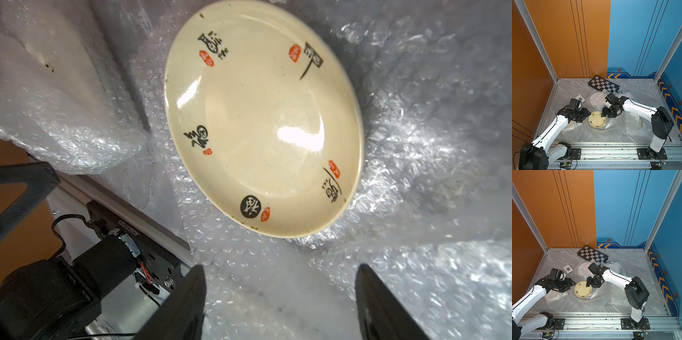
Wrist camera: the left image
1. How far must you still advance to be level with the plate @ (263, 117) (millimeters)?
102 mm
2. Relative to my fingertips, how far to the side is the plate @ (263, 117) (millimeters)?
left: 14 mm
3. Operator here: in the gripper camera, should I jog up or down to aim at the plate @ (263, 117)?
up
